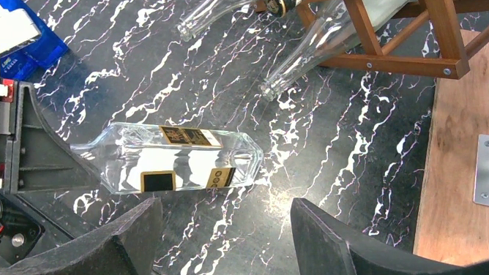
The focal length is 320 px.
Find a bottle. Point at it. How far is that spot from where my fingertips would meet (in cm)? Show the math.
Where the fingertips would meet: pixel (225, 204), depth ≈ 14.9 cm
Bottle: pixel (148, 158), depth ≈ 33.9 cm
Ahead = object depth − fingertip depth = 33.9 − 14.9 = 19.0 cm
Right of the fingertips ≈ -8.5 cm
Down from the fingertips ≈ -2.4 cm
Total distance = √(ahead² + right² + down²) = √(19.0² + (-8.5)² + (-2.4)²) = 21.0 cm
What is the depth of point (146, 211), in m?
0.123
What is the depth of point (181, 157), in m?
0.360
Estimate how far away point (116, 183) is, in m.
0.337
